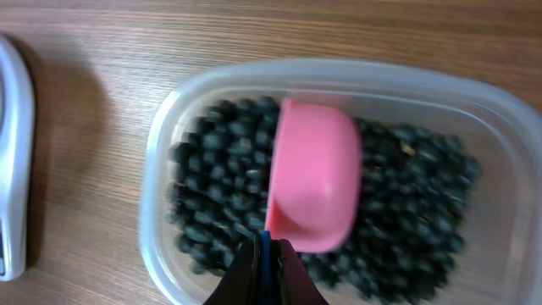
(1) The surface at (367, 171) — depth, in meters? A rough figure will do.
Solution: 0.13 m.
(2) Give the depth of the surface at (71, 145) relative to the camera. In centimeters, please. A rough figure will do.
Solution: 24 cm.
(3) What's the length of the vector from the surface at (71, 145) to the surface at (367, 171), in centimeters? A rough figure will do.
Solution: 24 cm.
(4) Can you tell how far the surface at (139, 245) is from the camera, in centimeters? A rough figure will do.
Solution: 22 cm.
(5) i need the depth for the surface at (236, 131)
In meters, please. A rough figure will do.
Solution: 0.14 m.
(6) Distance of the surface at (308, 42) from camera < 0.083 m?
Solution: Nope.
